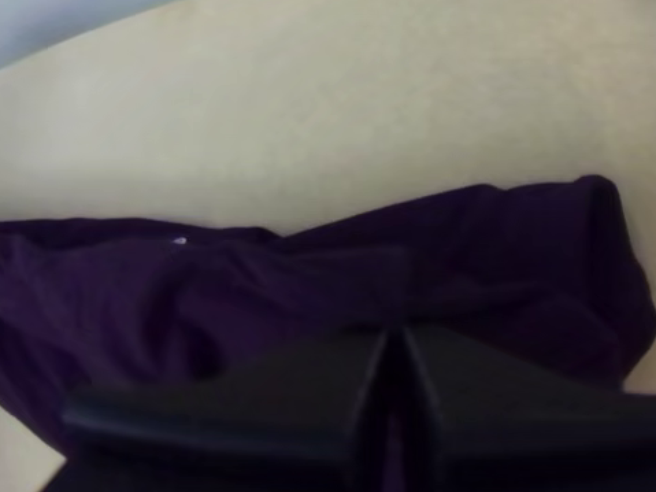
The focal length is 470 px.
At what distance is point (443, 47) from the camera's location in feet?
0.700

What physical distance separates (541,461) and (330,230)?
167 mm

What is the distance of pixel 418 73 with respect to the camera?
216mm

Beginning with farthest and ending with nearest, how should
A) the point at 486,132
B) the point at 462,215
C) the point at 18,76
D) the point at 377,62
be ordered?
the point at 18,76, the point at 377,62, the point at 486,132, the point at 462,215

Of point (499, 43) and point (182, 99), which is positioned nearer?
point (499, 43)

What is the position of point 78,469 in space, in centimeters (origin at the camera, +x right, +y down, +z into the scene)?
(-2.7, 2.3, 4.0)

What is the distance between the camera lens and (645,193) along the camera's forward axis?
0.547 feet

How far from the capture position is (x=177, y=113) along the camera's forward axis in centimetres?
27.2

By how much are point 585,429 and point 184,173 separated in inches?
10.05

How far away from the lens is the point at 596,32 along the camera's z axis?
18.4 cm

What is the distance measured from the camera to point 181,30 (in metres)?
0.288

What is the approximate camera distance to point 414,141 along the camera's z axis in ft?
0.692

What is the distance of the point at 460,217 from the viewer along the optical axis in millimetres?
173

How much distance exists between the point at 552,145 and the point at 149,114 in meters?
0.239

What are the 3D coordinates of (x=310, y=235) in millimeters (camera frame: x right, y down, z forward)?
(-8, -5, 205)

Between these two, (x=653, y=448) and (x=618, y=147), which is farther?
(x=618, y=147)

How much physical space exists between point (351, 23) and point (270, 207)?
10.8 centimetres

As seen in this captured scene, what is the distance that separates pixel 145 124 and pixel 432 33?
18.5 cm

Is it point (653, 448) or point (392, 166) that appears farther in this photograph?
point (392, 166)

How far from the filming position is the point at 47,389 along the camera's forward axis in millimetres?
260

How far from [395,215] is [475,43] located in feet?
0.327

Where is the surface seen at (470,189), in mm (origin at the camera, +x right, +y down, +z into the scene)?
(55, -21, 175)

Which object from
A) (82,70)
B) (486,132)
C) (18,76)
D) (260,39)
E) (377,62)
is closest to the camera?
(486,132)
